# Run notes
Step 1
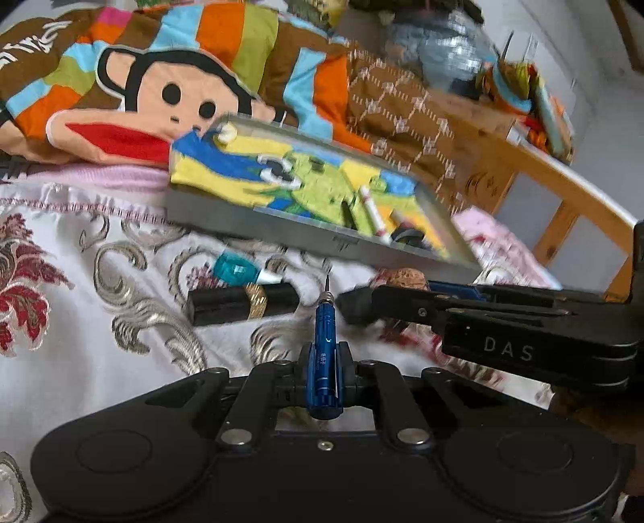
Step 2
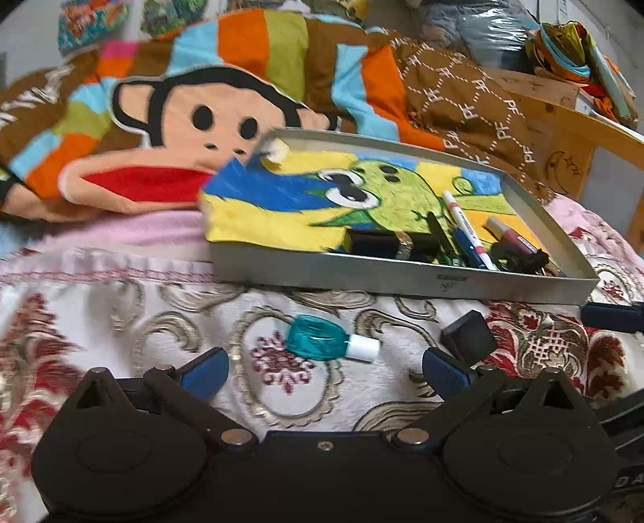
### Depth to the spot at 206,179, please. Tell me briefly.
It's about 29.2 centimetres away.

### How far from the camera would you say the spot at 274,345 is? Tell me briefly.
Somewhere near 17.8 centimetres.

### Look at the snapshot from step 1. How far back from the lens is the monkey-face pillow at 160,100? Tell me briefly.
Maybe 33.5 centimetres.

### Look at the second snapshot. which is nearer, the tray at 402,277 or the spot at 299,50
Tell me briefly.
the tray at 402,277

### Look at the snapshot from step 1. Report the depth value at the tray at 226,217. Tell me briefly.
The tray at 226,217 sits about 25.4 centimetres away.

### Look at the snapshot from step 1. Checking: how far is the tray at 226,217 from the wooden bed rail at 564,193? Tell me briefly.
~65.5 centimetres

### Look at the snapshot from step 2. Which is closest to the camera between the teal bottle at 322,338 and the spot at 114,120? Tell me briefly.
The teal bottle at 322,338 sits closer.

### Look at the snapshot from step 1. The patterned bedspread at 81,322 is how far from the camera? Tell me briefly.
13.5 centimetres or so.

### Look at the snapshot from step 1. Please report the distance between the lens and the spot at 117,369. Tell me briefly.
Approximately 12.9 centimetres.

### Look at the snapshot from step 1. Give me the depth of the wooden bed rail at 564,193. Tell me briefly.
The camera is 47.8 centimetres from the wooden bed rail at 564,193.

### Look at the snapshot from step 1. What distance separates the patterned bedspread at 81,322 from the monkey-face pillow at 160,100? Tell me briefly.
It's about 36.1 centimetres.

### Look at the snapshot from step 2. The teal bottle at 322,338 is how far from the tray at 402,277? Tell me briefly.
They're about 7.2 centimetres apart.

